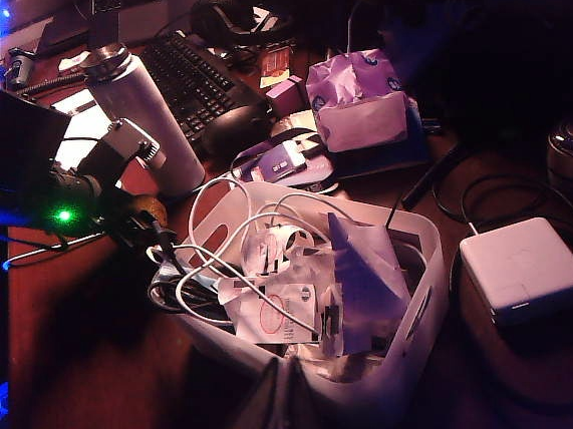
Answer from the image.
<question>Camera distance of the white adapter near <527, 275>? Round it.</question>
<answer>37 cm</answer>
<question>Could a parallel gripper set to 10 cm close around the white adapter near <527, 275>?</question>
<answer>Yes</answer>
